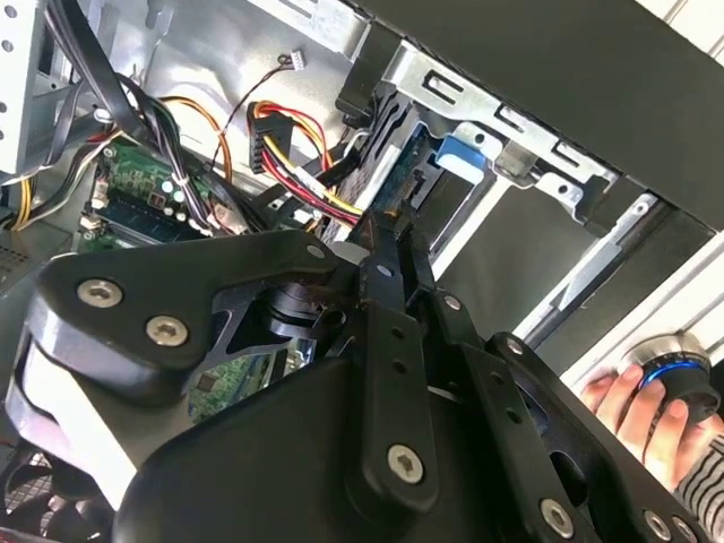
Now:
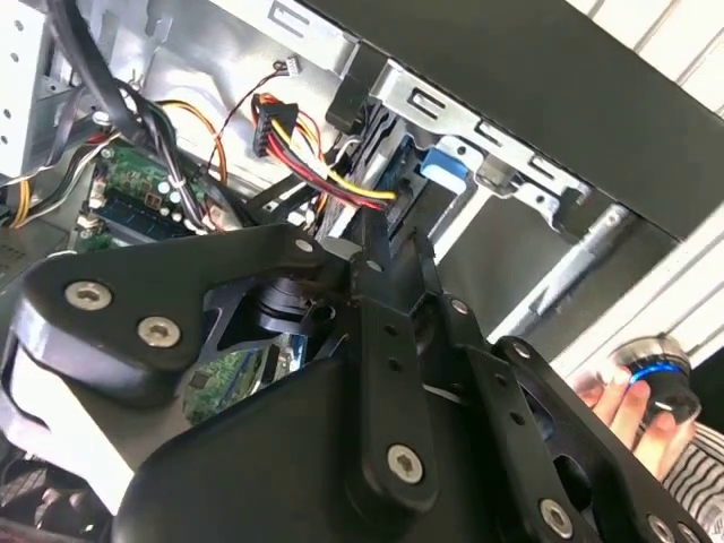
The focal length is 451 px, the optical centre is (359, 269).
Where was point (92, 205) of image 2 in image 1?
[94, 206]
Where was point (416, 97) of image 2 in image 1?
[432, 81]
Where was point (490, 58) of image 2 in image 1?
[511, 36]
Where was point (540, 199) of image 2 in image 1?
[562, 189]
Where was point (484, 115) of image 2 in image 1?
[505, 99]
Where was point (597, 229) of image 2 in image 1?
[624, 219]
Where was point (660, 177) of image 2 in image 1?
[693, 162]
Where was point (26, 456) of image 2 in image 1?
[32, 461]
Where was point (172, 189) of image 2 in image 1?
[176, 188]
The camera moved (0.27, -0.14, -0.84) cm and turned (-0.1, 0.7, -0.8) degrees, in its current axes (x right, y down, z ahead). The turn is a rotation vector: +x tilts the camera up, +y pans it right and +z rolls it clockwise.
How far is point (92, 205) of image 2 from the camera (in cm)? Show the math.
In image 1: (94, 206)
Lens distortion: small
With the camera's turn undone = (94, 206) rotated by (0.1, -0.7, 0.8) degrees = (87, 201)
Shift in x = 87 − 92 = -5 px, too small to triangulate
Depth by eye ≈ 30.2 cm
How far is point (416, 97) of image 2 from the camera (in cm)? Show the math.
In image 1: (432, 81)
Lens distortion: small
With the camera's turn undone = (432, 81) rotated by (0.1, -0.7, 0.8) degrees = (429, 81)
Shift in y = 81 − 97 = -16 px
Pixels from centre = 81 − 269 = -188 px
Depth = (focal length × move down − pixels from centre × move ahead) ÷ shift = (451 × (-0.14) − (-188) × (-0.84)) ÷ (-16) = (-63.14 − 157.92) ÷ (-16) = -221.06 ÷ (-16) = 13.8 cm
